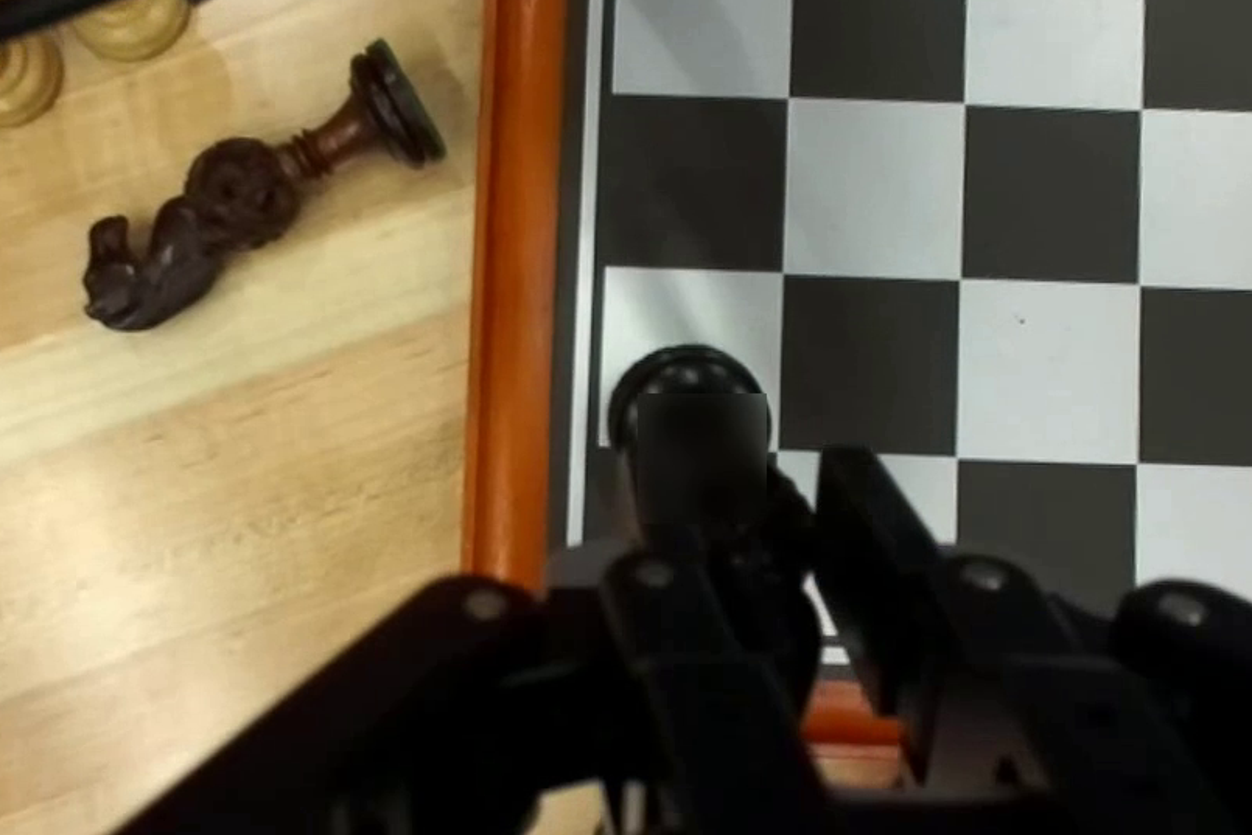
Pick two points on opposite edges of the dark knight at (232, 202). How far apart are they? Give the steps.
Real size ≈ 8.9 cm
Edges: (85, 290), (417, 94)
Size in pixels = √((417 − 85)² + (290 − 94)²) = 386 px
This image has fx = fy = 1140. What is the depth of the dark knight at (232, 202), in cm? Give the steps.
Depth = focal length × real size / size in pixels = 1140 × 8.9 / 386 = 26.3 cm
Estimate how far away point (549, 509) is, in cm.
25.5
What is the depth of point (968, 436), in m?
0.253
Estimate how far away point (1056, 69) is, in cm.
25.7
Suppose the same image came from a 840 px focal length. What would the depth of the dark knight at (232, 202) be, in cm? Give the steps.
Depth = focal length × real size / size in pixels = 840 × 8.9 / 386 = 19.4 cm
